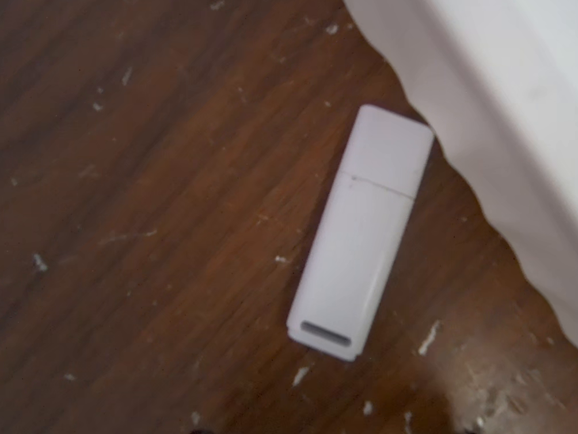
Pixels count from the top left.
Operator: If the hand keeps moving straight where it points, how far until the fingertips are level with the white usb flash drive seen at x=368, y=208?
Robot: 0.024 m.
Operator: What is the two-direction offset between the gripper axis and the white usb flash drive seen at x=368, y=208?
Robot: Right 0.008 m / up 0.045 m.
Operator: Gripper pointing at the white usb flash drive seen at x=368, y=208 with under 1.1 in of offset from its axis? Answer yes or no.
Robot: No.
